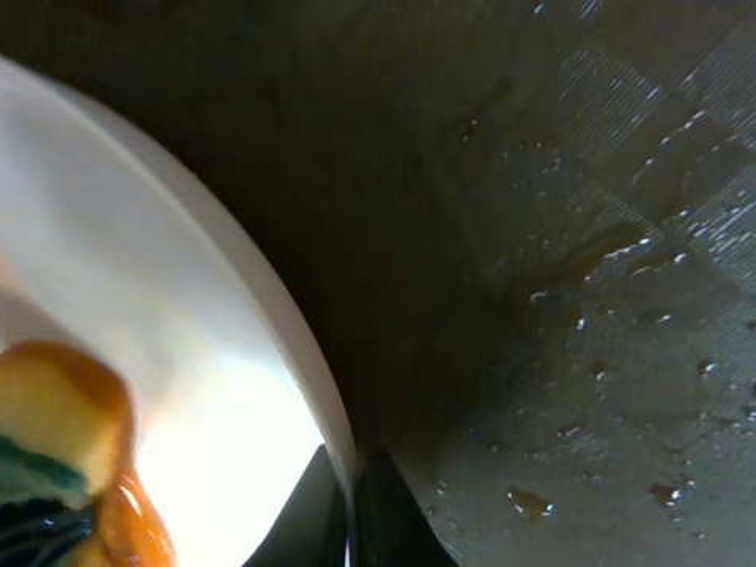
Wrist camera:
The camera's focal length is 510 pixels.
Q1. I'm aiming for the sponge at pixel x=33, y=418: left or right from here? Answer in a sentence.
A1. I'd say left.

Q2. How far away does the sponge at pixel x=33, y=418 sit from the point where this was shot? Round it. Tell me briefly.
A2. About 12 cm from the camera.

